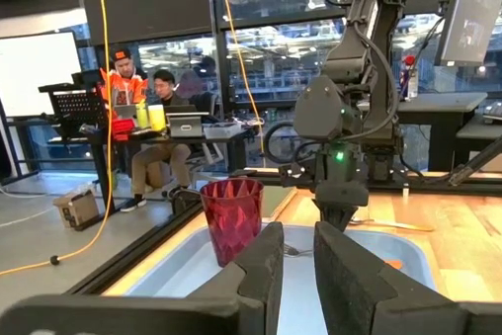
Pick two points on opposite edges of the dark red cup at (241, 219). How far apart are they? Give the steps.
Physical span ~ 7.3 cm
Edges: (209, 226), (260, 215)
Apparent span = sqrt((260 - 209)**2 + (226 - 215)**2) = 52 px
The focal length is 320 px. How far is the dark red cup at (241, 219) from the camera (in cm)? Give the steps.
Depth = focal length * physical span / apparent span = 320 * 7.3 / 52 = 44.9 cm
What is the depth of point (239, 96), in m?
3.541
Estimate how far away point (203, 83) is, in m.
3.522
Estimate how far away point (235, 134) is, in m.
2.310
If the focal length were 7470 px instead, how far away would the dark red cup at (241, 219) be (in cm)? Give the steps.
Depth = focal length * physical span / apparent span = 7470 * 7.3 / 52 = 1048.7 cm
